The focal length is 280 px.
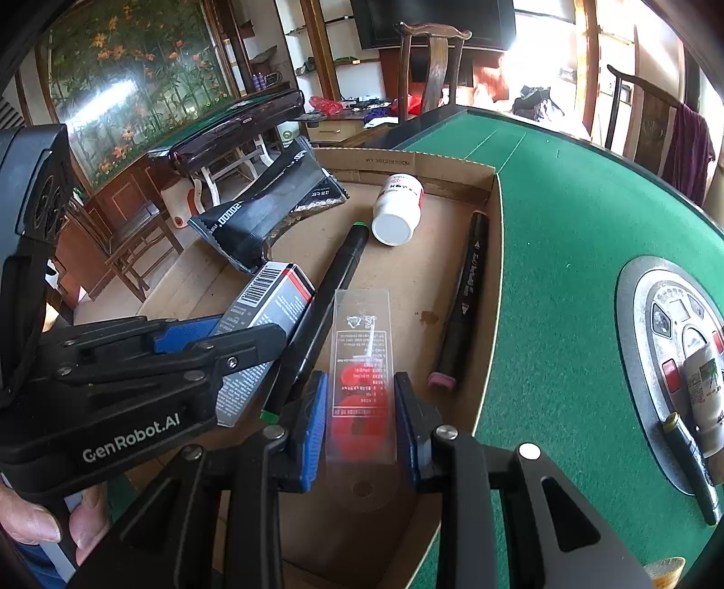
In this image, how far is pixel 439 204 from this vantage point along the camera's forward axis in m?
0.221

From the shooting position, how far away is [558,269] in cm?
16.9

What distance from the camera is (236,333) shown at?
0.365 ft

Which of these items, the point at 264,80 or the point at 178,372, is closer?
the point at 178,372

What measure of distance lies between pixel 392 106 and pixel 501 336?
7.510 feet

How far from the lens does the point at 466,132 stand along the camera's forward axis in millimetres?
354

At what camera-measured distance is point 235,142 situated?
117.6 centimetres

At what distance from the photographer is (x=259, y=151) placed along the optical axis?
59.86 inches

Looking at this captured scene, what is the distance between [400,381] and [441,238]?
0.125 meters

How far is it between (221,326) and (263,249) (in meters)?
0.061

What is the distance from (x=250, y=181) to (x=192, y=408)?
8.166 feet

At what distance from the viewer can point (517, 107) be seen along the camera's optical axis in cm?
119.8

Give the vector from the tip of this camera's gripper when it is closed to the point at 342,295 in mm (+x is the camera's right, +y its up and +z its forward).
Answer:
(-10, 42, 18)

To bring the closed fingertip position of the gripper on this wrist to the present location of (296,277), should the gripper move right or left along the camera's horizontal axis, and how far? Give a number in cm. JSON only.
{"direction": "left", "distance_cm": 3.4}

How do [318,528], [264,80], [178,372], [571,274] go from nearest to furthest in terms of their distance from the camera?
[178,372] → [318,528] → [571,274] → [264,80]

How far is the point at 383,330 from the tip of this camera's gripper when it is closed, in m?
0.027

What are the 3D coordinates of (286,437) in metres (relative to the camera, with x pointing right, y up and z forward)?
(-0.022, -0.039, 0.075)

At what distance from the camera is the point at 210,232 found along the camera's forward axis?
147 millimetres

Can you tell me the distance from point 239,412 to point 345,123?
2370mm

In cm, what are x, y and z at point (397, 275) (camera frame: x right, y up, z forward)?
(2.5, 2.0, 17.7)

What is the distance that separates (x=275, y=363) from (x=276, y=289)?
0.039m

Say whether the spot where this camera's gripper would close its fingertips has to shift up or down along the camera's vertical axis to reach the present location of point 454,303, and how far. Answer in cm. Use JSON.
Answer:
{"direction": "up", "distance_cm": 3.8}

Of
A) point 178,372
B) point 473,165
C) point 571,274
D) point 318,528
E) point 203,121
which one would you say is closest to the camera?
point 178,372

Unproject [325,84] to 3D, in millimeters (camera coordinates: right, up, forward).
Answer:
(-318, 2089, 2011)

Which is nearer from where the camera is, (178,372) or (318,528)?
(178,372)

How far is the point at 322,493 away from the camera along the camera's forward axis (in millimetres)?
109

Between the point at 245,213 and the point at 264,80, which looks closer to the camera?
the point at 245,213
